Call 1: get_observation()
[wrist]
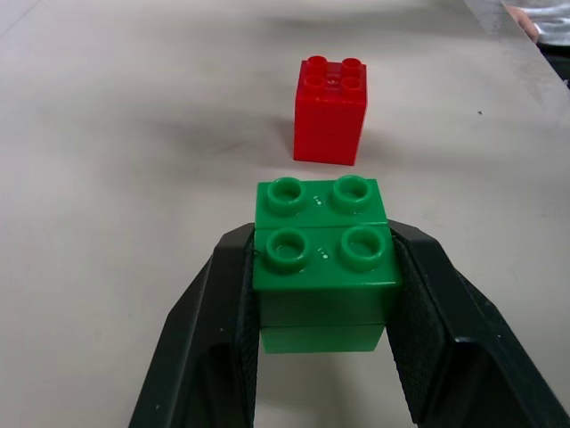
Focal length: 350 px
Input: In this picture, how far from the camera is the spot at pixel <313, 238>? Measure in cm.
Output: 8.3cm
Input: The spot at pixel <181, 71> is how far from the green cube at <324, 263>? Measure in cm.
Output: 19.2cm
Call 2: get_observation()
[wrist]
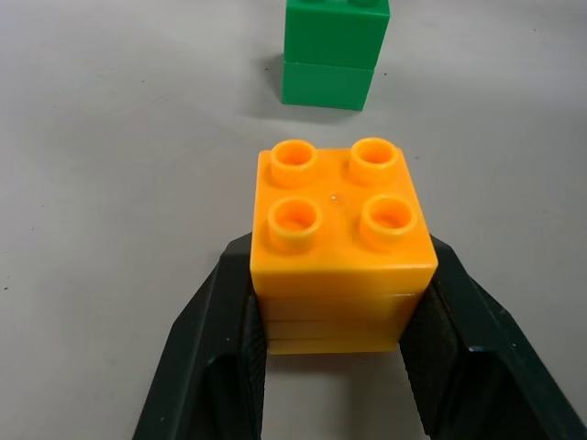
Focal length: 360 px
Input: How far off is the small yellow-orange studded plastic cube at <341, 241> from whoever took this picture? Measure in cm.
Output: 6.9cm
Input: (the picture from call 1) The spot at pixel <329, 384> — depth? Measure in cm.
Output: 9.9cm
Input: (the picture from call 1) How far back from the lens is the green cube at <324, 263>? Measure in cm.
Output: 7.8cm
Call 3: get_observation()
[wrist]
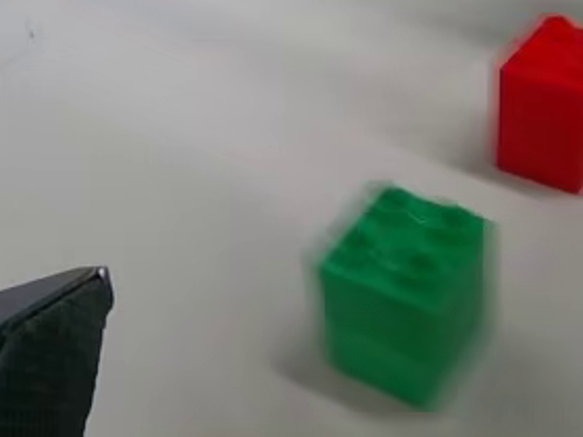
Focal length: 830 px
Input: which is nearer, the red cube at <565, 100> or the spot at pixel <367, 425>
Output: the spot at pixel <367, 425>
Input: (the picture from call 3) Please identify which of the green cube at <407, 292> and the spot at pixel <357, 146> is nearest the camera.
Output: the green cube at <407, 292>
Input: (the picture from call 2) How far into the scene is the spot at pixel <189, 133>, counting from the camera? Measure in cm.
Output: 13.2cm
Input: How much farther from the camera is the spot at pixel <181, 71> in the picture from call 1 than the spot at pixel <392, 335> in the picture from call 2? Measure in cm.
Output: 14.2cm
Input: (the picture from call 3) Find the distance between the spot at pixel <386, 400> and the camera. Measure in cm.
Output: 19.9cm
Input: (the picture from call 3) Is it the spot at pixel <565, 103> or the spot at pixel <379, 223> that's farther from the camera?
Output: the spot at pixel <565, 103>
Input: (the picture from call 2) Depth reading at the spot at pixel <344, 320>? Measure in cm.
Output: 7.7cm
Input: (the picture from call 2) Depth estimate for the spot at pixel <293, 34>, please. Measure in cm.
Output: 12.1cm
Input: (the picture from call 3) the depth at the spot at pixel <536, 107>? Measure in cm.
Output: 23.6cm
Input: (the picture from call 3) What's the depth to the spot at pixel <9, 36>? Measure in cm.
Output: 38.1cm
